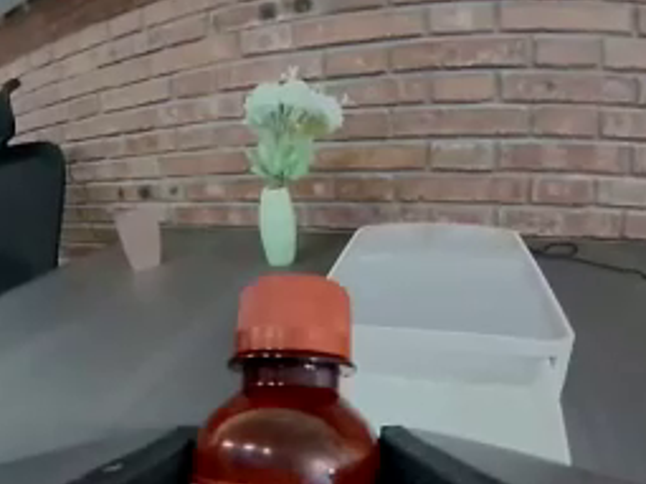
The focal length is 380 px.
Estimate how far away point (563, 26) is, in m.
0.515
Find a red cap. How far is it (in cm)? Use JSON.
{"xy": [290, 310], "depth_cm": 8.9}
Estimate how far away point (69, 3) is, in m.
0.853
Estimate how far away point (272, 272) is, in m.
0.617
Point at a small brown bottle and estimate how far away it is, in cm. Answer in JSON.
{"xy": [285, 464], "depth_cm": 7.2}
